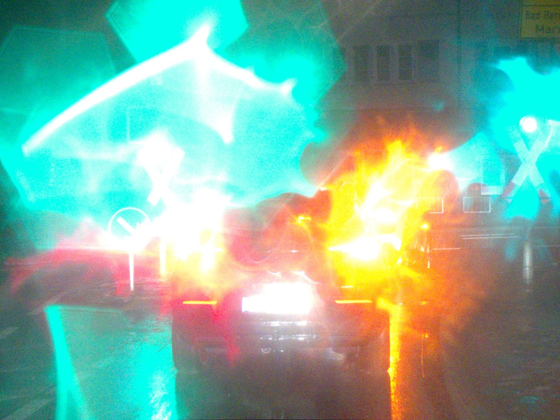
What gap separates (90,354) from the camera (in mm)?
10813

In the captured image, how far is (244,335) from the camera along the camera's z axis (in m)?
9.12

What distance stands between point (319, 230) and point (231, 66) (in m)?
33.1

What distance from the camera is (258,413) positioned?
940 centimetres

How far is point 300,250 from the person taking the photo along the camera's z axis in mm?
9141

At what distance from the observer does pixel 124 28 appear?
139 feet

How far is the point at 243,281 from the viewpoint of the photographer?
30.1 feet

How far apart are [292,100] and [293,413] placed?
32496mm

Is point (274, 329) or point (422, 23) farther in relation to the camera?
point (422, 23)

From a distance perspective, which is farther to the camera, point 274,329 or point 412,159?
point 412,159

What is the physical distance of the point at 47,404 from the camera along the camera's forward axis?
8.51 meters

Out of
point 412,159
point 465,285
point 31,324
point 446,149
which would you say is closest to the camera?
point 31,324

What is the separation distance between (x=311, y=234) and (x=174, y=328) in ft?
4.19

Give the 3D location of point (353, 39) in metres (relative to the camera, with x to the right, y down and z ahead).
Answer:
(2.51, -5.79, 41.05)

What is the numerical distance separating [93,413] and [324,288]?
209 centimetres

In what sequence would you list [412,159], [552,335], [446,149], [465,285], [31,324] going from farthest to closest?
1. [412,159]
2. [446,149]
3. [465,285]
4. [31,324]
5. [552,335]

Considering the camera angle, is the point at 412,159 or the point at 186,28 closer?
the point at 186,28

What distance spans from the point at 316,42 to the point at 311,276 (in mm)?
32771

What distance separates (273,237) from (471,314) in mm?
4874

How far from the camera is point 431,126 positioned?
4075cm

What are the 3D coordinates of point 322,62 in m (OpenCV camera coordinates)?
(1.45, -5.02, 41.15)

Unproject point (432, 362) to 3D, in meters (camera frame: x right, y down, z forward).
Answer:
(1.33, 1.32, 10.48)

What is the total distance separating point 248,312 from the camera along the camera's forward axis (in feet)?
29.8
